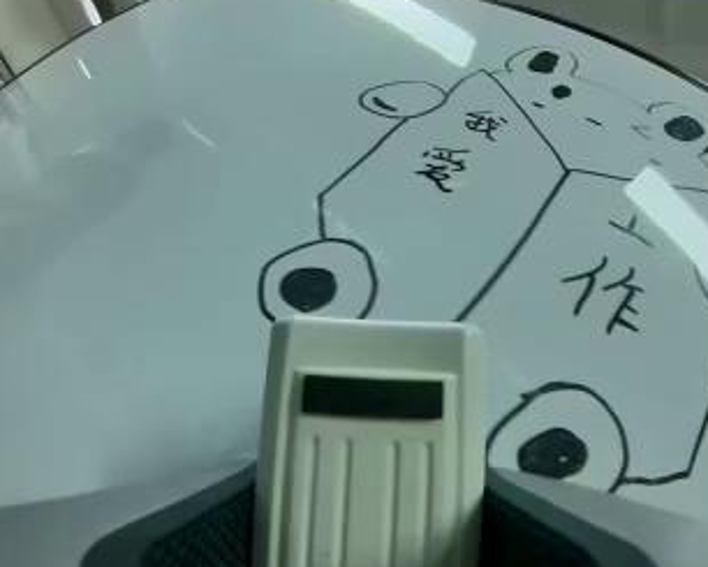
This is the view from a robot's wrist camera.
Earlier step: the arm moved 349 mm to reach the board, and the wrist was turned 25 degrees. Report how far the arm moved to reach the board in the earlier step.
The arm moved 349 mm to reach the board.
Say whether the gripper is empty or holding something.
Holding something
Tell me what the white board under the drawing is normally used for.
It is used for writing and drawing with markers that can be wiped off.
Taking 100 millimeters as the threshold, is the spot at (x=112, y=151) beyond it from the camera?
yes
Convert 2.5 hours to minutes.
150 minutes
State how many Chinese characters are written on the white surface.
Four characters
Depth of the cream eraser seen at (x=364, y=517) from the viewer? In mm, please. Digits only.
65
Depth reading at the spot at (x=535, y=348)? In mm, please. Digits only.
123
